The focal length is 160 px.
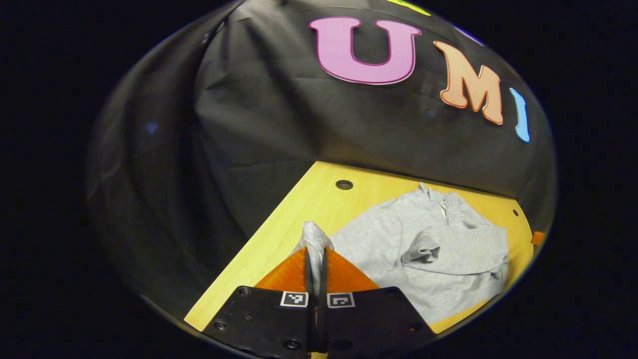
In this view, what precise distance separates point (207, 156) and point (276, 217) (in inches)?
16.10

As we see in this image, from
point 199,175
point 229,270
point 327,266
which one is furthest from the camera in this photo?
point 199,175

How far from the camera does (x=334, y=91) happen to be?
389 mm

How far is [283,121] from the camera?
0.474 meters

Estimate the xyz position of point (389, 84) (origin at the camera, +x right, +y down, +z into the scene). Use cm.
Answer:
(19.7, -31.2, 33.5)

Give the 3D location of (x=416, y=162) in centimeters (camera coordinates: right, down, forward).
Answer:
(34.4, -7.9, 48.1)

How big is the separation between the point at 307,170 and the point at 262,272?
1.449 ft

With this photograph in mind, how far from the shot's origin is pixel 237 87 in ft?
1.221

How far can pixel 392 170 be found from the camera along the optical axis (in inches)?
21.03

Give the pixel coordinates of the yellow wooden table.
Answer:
(299, 219)

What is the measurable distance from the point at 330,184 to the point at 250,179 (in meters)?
0.330

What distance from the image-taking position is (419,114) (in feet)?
1.219

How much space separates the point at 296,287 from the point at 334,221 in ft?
0.926

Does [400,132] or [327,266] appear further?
[400,132]

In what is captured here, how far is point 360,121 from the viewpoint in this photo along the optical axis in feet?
1.448

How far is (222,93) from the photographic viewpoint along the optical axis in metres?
0.374

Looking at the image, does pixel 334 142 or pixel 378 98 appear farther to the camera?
pixel 334 142

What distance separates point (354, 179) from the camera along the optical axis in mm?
511
